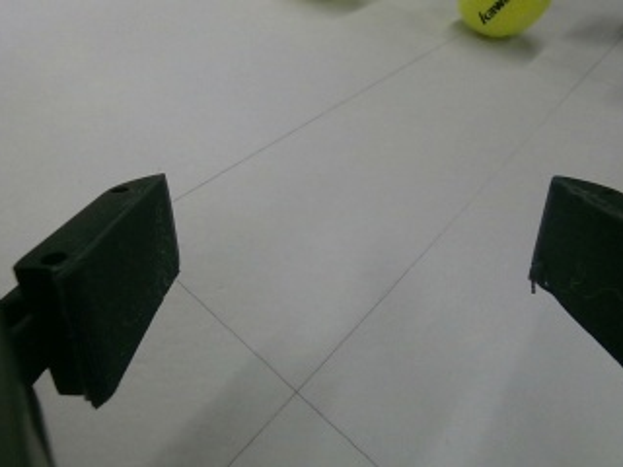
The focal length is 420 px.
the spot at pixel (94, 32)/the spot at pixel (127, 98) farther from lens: spot at pixel (94, 32)
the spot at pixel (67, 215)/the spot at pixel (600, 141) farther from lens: spot at pixel (600, 141)
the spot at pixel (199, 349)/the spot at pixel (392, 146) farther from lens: spot at pixel (392, 146)
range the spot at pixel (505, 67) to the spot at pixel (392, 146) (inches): 5.5
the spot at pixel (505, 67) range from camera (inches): 11.4
